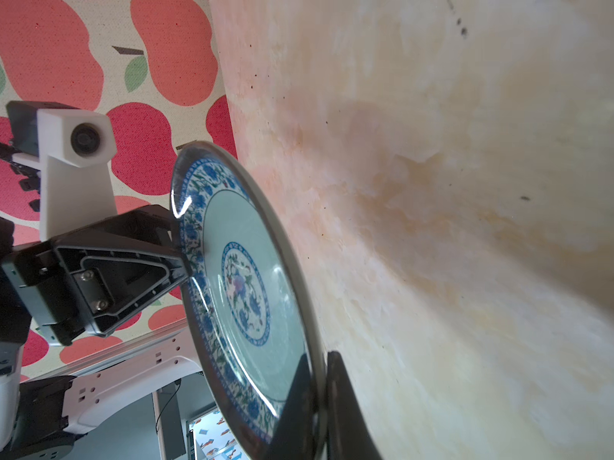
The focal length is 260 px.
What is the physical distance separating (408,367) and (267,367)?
90 millimetres

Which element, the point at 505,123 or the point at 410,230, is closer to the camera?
the point at 505,123

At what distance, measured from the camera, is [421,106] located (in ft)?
0.336

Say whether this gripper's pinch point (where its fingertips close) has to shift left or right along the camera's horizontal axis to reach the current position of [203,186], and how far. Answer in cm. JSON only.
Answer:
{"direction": "left", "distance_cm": 5.7}

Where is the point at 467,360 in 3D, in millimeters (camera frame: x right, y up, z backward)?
(74, -56, -117)

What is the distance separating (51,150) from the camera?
171 millimetres

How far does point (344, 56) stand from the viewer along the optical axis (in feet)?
0.460

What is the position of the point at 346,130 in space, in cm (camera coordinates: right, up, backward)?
(2.5, 5.8, -15.8)

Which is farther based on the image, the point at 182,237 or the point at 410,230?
the point at 182,237

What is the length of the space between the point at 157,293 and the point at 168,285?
0.038ft

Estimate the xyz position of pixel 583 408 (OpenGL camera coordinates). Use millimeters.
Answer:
(87, -52, -79)

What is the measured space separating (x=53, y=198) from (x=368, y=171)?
0.695 feet

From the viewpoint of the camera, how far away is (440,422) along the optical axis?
14.9 centimetres

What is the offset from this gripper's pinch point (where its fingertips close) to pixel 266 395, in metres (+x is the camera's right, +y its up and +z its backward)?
(-0.026, -0.037, -0.048)

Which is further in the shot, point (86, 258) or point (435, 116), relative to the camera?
point (86, 258)

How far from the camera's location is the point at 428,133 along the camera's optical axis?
0.338 ft

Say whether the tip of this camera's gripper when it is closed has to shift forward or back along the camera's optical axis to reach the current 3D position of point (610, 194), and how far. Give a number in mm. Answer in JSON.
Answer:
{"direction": "back", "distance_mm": 37}

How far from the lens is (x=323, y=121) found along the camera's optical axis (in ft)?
0.591

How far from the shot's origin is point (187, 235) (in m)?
0.175

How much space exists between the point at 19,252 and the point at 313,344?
0.659ft

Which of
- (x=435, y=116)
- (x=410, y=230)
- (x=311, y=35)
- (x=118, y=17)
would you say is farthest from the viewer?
(x=118, y=17)

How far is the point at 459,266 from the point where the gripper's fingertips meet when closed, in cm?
7.0

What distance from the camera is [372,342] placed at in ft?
0.665

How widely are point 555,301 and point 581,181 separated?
0.118 feet

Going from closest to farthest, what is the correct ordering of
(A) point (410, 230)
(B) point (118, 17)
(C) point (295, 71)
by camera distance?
(A) point (410, 230) → (C) point (295, 71) → (B) point (118, 17)

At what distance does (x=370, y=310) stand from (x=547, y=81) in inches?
6.18

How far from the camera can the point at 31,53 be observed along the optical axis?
430 mm
